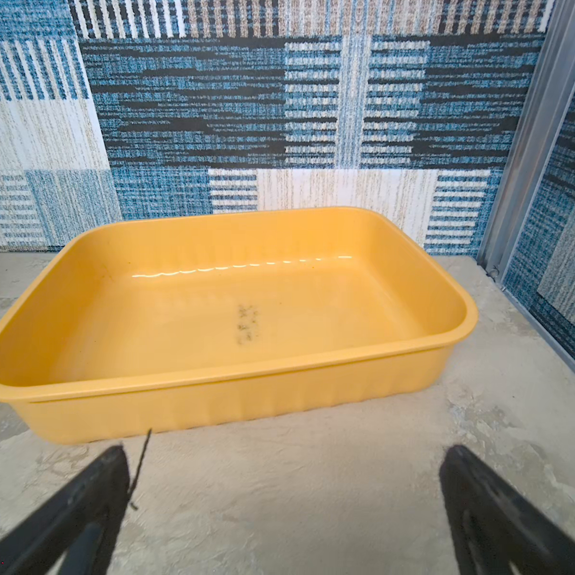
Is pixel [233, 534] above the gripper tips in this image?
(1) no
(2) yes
(1)
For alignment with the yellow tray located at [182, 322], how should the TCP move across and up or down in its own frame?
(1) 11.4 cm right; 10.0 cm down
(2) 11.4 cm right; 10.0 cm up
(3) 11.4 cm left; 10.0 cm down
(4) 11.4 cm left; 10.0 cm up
(3)
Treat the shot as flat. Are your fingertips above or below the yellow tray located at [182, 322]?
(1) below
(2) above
(1)
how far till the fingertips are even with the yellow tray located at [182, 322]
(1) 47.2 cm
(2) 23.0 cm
(2)
